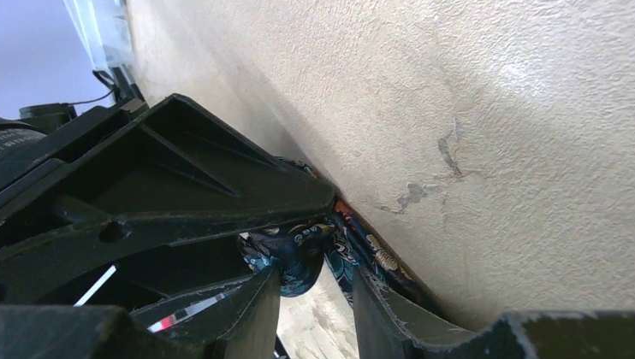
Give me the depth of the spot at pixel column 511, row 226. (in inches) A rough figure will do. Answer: 4 in
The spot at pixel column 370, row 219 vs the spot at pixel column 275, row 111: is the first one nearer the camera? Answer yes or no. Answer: yes
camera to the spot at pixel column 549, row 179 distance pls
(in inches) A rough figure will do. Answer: 3 in
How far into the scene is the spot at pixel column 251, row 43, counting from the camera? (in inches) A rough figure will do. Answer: 7 in
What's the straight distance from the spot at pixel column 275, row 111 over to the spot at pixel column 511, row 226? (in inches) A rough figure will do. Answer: 5 in
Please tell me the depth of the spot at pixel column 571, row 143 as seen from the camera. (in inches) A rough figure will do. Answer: 3 in
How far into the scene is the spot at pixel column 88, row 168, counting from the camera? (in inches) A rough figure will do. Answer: 5 in
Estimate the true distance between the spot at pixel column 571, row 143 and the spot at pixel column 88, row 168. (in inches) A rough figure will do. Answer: 6 in
